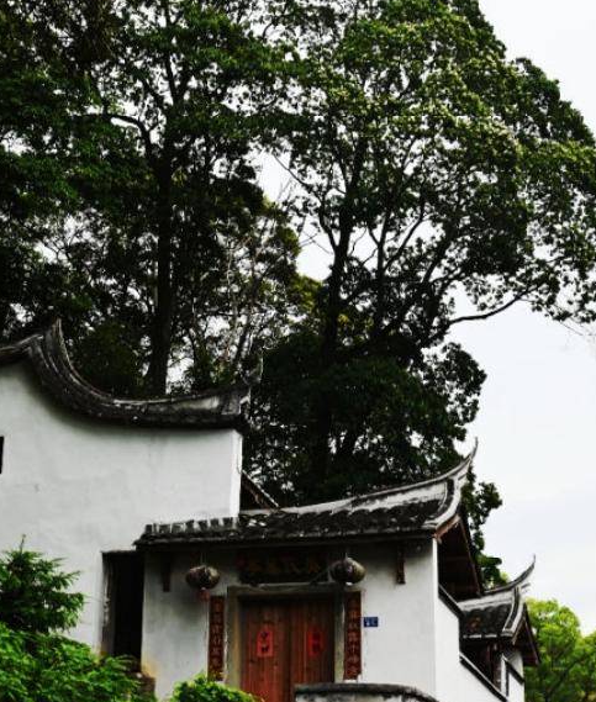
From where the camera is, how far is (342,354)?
90.7 feet

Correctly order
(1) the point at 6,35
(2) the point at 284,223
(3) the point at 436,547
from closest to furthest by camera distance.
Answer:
(3) the point at 436,547 < (1) the point at 6,35 < (2) the point at 284,223

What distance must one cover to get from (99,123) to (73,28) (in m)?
2.39

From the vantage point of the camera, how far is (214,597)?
599 inches

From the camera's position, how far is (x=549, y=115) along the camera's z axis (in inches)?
1070

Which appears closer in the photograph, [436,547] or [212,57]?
[436,547]

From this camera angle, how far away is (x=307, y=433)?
26523 millimetres

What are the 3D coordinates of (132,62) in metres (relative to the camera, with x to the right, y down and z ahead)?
(-3.71, -6.46, 27.04)

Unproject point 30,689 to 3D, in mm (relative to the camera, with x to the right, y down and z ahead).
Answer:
(-2003, 2529, 8771)

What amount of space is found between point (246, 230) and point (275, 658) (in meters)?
16.9

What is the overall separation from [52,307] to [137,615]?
11.1m

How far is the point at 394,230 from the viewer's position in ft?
90.0

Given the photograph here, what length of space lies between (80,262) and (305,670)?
17056 mm

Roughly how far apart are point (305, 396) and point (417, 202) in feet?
15.9

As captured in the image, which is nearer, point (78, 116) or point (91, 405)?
point (91, 405)

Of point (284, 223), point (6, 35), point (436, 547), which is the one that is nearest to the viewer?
point (436, 547)

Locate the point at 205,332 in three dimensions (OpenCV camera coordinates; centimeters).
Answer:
(-244, -49, 3147)

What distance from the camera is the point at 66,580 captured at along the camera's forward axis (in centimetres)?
1281

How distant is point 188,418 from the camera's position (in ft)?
53.0

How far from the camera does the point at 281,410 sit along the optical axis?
26150 mm

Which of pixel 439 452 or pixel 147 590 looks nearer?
pixel 147 590

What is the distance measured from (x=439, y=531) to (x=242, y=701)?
4.55 m

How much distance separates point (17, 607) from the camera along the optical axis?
12.4 meters
